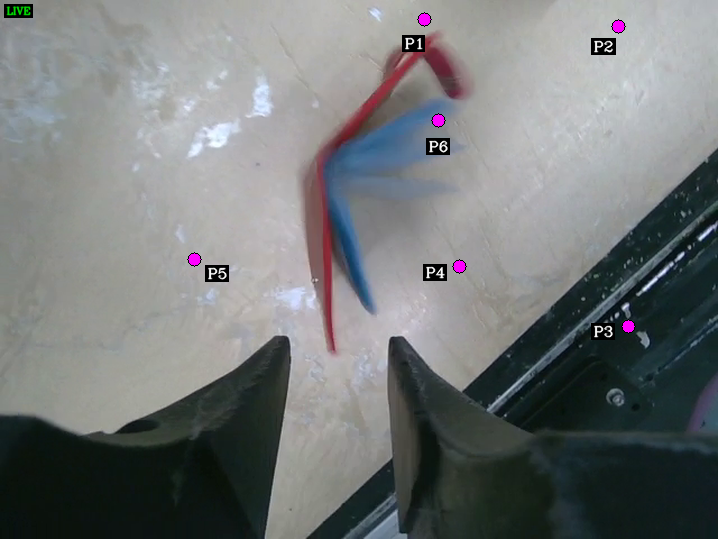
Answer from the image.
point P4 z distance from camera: 313 mm
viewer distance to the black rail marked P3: 326 mm
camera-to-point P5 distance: 309 mm
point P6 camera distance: 283 mm
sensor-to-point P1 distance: 265 mm
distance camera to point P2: 267 mm
